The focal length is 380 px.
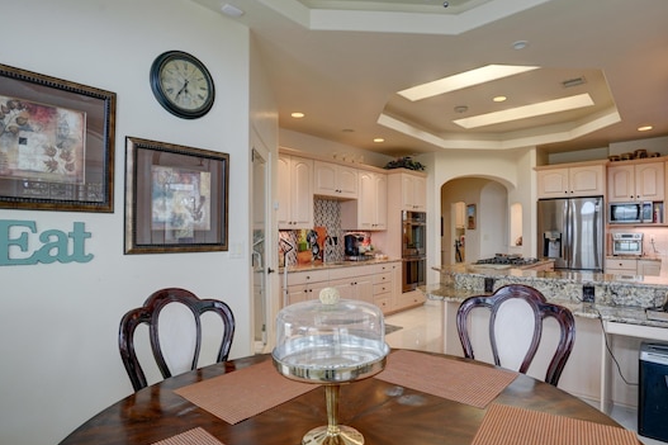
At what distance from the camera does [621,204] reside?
559 cm

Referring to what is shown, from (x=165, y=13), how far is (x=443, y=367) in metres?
2.48

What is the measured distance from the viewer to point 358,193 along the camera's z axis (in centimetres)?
579

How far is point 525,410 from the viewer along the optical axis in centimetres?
109

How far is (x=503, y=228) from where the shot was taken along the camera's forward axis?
8.65m

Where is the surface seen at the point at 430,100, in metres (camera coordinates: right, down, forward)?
(1.19, -1.48, 4.75)

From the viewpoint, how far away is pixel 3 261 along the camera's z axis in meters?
1.76

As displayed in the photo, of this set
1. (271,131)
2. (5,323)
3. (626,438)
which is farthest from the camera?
(271,131)

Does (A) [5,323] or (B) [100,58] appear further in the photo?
(B) [100,58]

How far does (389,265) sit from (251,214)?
3451 mm

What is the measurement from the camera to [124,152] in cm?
217

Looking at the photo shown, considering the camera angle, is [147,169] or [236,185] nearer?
[147,169]

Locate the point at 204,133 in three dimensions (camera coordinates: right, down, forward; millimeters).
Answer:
(-830, -567, 2514)

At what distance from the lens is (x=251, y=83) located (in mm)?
2863

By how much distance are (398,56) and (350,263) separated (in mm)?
2938

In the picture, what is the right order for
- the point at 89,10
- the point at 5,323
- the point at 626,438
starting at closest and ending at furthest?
the point at 626,438 → the point at 5,323 → the point at 89,10

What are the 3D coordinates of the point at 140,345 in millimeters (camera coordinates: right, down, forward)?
(-1106, 705, 2182)

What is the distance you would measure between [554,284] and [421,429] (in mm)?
2391

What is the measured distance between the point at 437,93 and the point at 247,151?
273cm

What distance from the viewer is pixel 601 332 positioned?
2.63 meters

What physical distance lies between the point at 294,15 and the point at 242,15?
347 millimetres

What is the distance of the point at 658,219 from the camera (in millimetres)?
5366

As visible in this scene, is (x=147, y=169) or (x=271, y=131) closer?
(x=147, y=169)
